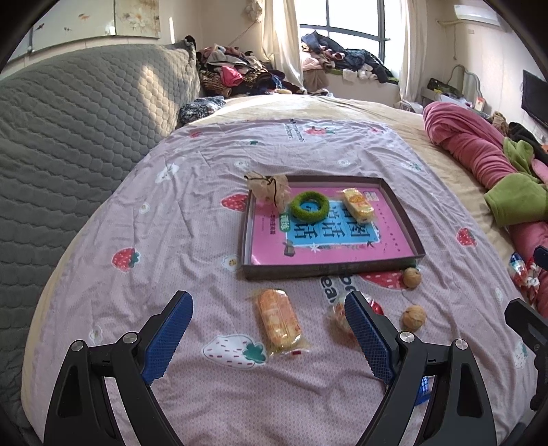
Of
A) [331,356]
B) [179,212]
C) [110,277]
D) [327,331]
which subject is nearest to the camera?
[331,356]

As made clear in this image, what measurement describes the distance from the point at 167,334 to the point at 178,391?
0.19m

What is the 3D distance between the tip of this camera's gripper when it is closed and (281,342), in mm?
122

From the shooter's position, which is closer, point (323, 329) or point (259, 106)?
point (323, 329)

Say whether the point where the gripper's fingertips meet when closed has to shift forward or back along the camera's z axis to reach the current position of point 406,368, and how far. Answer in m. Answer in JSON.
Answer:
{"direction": "back", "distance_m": 0.079}

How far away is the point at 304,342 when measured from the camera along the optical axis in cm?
23.6

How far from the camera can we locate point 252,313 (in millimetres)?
268

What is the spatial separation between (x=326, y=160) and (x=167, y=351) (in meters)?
0.55

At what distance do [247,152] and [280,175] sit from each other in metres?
0.23

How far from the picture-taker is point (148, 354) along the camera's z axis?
0.200ft

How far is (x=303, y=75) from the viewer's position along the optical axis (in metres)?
1.95

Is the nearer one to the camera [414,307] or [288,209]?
[414,307]

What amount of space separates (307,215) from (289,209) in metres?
0.05

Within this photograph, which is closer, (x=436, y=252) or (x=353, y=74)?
(x=436, y=252)

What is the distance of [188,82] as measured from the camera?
3.326ft

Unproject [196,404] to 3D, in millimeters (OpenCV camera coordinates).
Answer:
(-87, 196, 176)

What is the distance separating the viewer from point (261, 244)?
35.3cm

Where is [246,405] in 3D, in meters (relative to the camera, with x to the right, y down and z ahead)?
(-0.028, 0.191, 0.181)

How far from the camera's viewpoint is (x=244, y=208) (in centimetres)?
42.8

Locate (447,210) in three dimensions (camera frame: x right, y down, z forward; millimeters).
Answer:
(436, -62, 383)

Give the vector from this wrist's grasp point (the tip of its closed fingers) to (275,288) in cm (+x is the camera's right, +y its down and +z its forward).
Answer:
(0.8, 4.2, 17.2)

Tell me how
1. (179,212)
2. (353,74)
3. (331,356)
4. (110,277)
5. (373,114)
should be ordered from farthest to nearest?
(353,74) > (373,114) > (179,212) > (110,277) > (331,356)

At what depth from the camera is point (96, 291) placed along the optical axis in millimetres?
269

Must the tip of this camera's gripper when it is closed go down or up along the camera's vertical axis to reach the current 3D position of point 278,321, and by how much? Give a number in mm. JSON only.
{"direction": "down", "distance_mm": 67}

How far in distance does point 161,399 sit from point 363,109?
58.70 inches

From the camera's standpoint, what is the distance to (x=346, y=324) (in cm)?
21.9

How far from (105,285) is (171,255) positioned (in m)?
0.14
